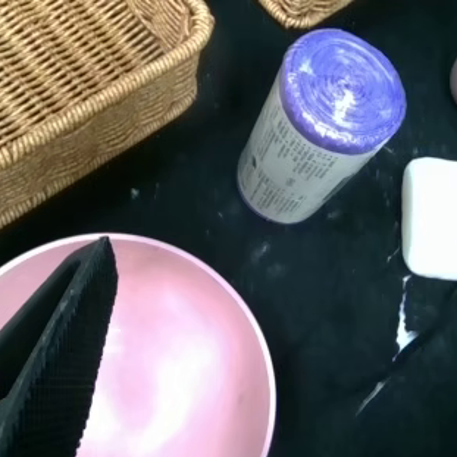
[request] How wide does the purple-topped roll seen at 331,116 measure, in inches?
[reply] 2.3
[request] Which of the pink bowl or the white soap bar seen at 445,193 is the shorter distance from the camera?
[reply] pink bowl
[request] I'd like the real length of the purple-topped roll seen at 331,116, please. Measure in inches.
[reply] 4.6
